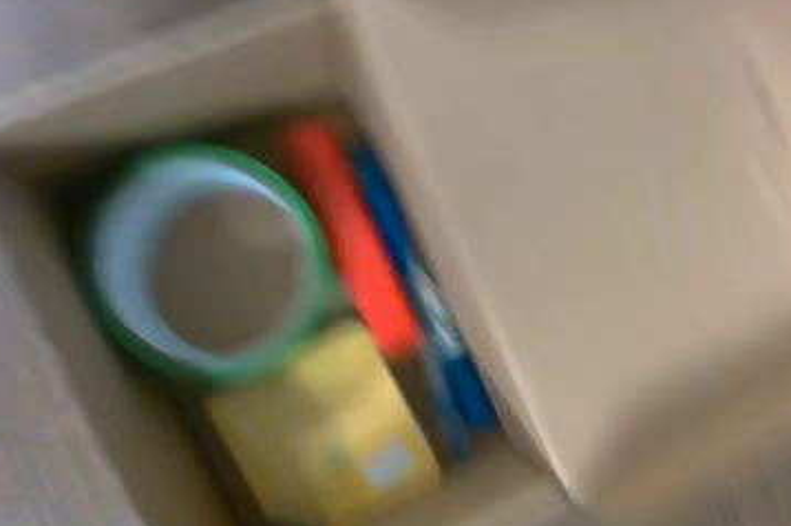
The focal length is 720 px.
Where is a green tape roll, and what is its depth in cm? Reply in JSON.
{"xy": [182, 173], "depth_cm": 28.2}
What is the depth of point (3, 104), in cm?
31.2
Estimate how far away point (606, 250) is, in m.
0.25
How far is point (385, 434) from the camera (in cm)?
32.6
